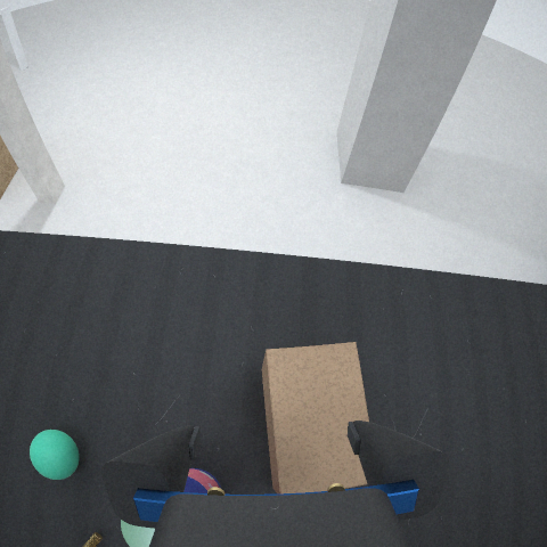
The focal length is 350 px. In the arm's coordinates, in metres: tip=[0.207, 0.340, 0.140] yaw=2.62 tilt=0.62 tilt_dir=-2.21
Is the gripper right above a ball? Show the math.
Ball: at (54, 454)
Where the gripper would land if lowered straight down: (260, 441)
Error right in the image ~ -0.149 m
Error up in the image ~ -0.022 m
Image right, in the arm's axes = (cos(yaw), sin(yaw)) = (cos(2.62), sin(2.62)) = (-0.867, 0.498)
Image up, in the arm's axes = (-sin(yaw), cos(yaw)) = (-0.498, -0.867)
Move = error right * image right + error up * image up = -0.149 * (-0.867, 0.498) + (-0.022) * (-0.498, -0.867) = (0.140, -0.055) m
Goal = tip + move = (0.207, 0.340) + (0.140, -0.055) = (0.347, 0.285) m
Distance to move = sqrt(0.140**2 + (-0.055)**2) = 0.150 m
Lined up (within 0.02 m)? 0.150 >= 0.02, so no
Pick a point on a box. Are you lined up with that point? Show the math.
Box: at (312, 416)
Where the gripper would land if lowered straight down: (260, 441)
Error right in the image ~ 0.030 m
Error up in the image ~ 0.012 m
Image right, in the arm's axes = (cos(yaw), sin(yaw)) = (cos(2.62), sin(2.62)) = (-0.867, 0.498)
Image up, in the arm's axes = (-sin(yaw), cos(yaw)) = (-0.498, -0.867)
Move = error right * image right + error up * image up = 0.030 * (-0.867, 0.498) + 0.012 * (-0.498, -0.867) = (-0.032, 0.005) m
Goal = tip + move = (0.207, 0.340) + (-0.032, 0.005) = (0.175, 0.345) m
Distance to move = sqrt((-0.032)**2 + 0.005**2) = 0.032 m
Lined up (within 0.02 m)? 0.032 >= 0.02, so no
